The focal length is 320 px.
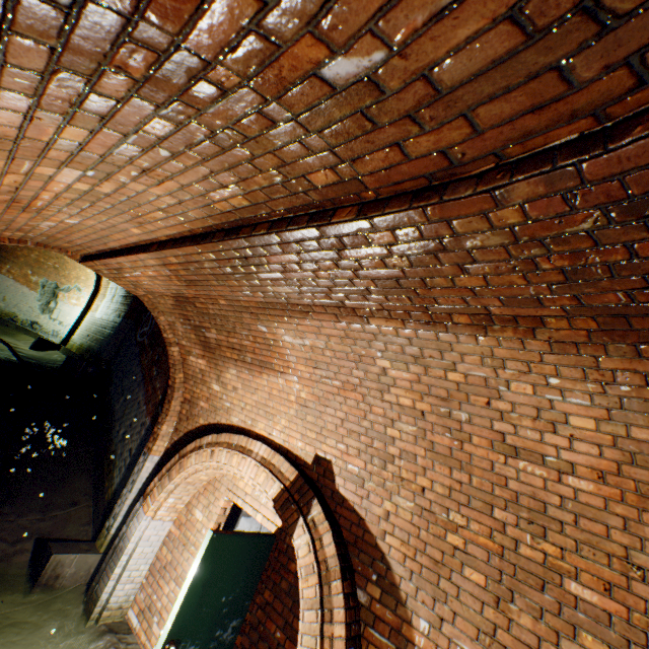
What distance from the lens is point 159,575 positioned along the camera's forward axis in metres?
4.76

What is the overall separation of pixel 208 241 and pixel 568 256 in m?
2.06

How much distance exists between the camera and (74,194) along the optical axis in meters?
2.06

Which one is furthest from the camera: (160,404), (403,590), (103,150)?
(160,404)

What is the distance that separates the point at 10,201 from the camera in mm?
2262

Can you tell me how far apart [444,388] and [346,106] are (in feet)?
6.95

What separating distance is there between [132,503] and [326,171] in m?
6.46

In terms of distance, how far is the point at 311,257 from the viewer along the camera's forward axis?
190 cm

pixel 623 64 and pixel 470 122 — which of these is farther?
pixel 470 122

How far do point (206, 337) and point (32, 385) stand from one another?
6.07 meters

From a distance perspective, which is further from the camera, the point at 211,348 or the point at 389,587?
the point at 211,348

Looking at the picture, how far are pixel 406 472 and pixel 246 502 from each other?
262 cm

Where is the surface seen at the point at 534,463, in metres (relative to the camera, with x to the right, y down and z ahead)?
(1.46, 0.97, 2.26)

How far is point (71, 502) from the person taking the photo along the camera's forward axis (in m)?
6.04

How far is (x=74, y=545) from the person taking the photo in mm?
5117

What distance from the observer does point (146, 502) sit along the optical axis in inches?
194

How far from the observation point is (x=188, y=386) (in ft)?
19.3

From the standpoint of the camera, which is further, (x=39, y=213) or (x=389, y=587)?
(x=389, y=587)

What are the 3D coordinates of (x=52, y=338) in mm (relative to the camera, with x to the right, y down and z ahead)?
(-11498, 578, 13703)

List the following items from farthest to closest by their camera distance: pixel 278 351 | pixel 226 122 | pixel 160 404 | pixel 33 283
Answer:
pixel 33 283 > pixel 160 404 > pixel 278 351 > pixel 226 122

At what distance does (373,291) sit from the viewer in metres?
1.99

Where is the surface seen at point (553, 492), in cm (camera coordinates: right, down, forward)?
(156, 115, 222)

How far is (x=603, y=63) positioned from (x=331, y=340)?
2.52 m
